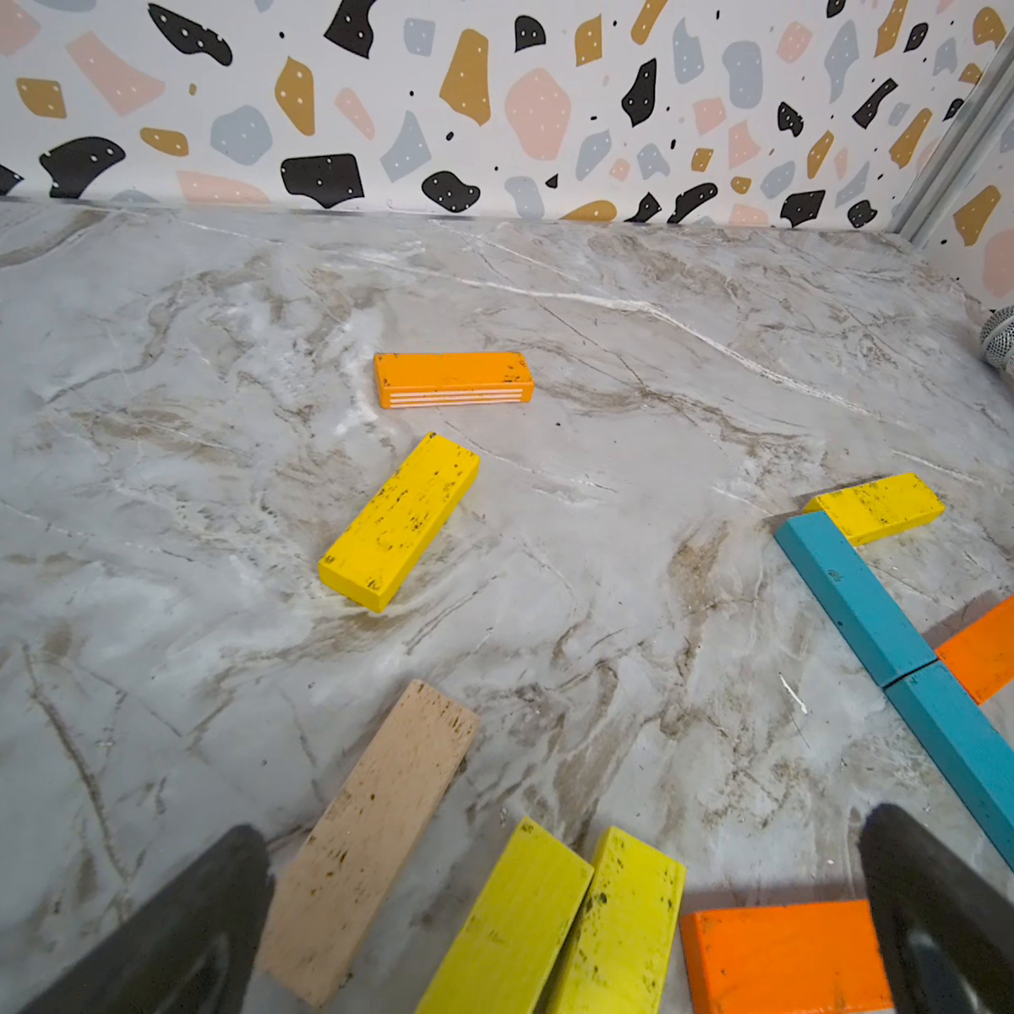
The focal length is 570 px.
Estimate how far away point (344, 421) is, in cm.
29.5
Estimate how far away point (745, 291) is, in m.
0.477
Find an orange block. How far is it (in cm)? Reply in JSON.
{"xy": [989, 652], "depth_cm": 28.5}
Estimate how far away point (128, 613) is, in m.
0.216
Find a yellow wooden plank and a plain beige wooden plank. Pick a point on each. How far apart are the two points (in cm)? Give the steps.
Yellow wooden plank: pixel (370, 558), depth ~ 23.6 cm
Plain beige wooden plank: pixel (336, 881), depth ~ 17.2 cm
Offset across the image ~ 8.8 cm
Depth offset = 23.6 - 17.2 = 6.4 cm
Total distance = sqrt(offset across the image**2 + depth offset**2) = sqrt(8.8**2 + 6.4**2) = 10.9 cm
